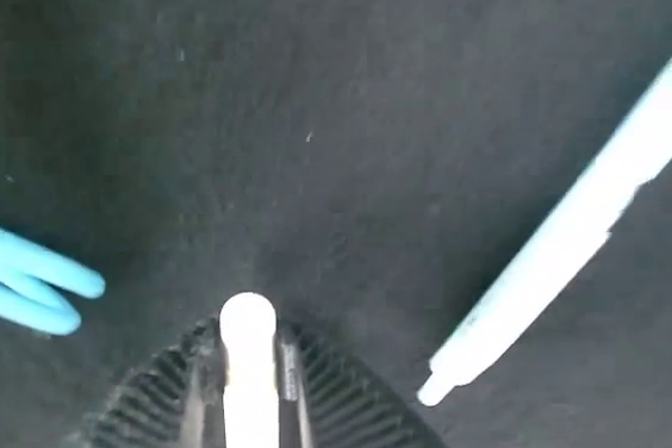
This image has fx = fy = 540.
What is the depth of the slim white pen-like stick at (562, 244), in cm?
13.0
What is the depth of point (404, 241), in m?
0.132
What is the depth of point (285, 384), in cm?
11.8
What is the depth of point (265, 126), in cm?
12.2
